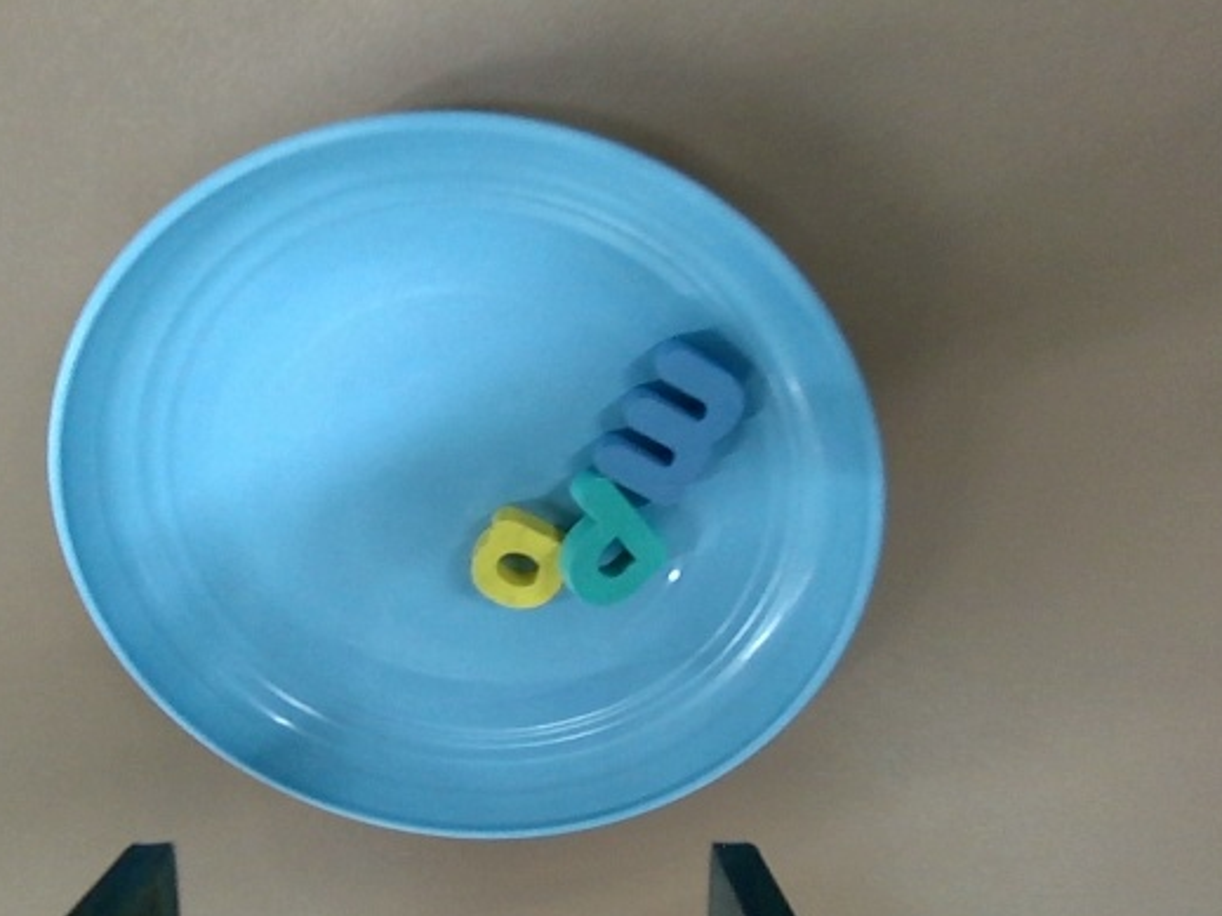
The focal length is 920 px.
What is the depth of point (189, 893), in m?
0.329
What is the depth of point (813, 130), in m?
0.195
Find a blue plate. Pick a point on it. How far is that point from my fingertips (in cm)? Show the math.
Where the fingertips would meet: pixel (446, 864), depth ≈ 16.4 cm
Blue plate: pixel (262, 415), depth ≈ 22.7 cm
Ahead = object depth - fingertip depth = 22.7 - 16.4 = 6.3 cm
Right of the fingertips ≈ -5.0 cm
Down from the fingertips ≈ -8.8 cm
Straight-line distance = √(ahead² + right² + down²) = √(6.3² + (-5.0)² + (-8.8)²) = 11.9 cm
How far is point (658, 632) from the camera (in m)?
0.251
